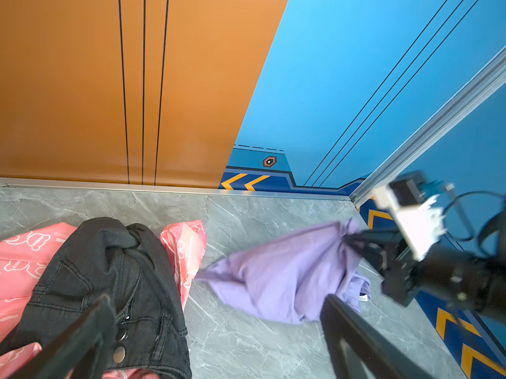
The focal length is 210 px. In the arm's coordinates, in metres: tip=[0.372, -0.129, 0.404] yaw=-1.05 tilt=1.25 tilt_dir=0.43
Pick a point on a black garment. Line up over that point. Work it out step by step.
Black garment: pixel (112, 258)
Going straight down, the gripper lands at: (164, 372)
Offset right in the picture ≈ -0.105 m
Offset up in the picture ≈ 0.132 m
Picture right, in the arm's axes = (cos(yaw), sin(yaw)) = (cos(-1.05), sin(-1.05)) = (0.498, -0.867)
Picture up, in the arm's axes = (-sin(yaw), cos(yaw)) = (0.867, 0.498)
Move = offset right · picture right + offset up · picture up = -0.105 · (0.498, -0.867) + 0.132 · (0.867, 0.498) = (0.062, 0.157) m
New position = tip + move = (0.372, -0.129) + (0.062, 0.157) = (0.434, 0.028) m
Length of the move = √(0.062² + 0.157²) = 0.169 m
Lined up before moving (within 0.02 m)? 0.169 ≥ 0.02, so no
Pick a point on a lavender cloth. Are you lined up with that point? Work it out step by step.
Lavender cloth: pixel (274, 280)
Going straight down, the gripper lands at: (164, 372)
Offset right in the picture ≈ 0.191 m
Offset up in the picture ≈ 0.137 m
Picture right, in the arm's axes = (cos(yaw), sin(yaw)) = (cos(-1.05), sin(-1.05)) = (0.498, -0.867)
Picture up, in the arm's axes = (-sin(yaw), cos(yaw)) = (0.867, 0.498)
Move = offset right · picture right + offset up · picture up = 0.191 · (0.498, -0.867) + 0.137 · (0.867, 0.498) = (0.214, -0.097) m
New position = tip + move = (0.372, -0.129) + (0.214, -0.097) = (0.586, -0.226) m
Length of the move = √(0.214² + (-0.097)²) = 0.235 m
Lined up (within 0.02 m)? 0.235 ≥ 0.02, so no
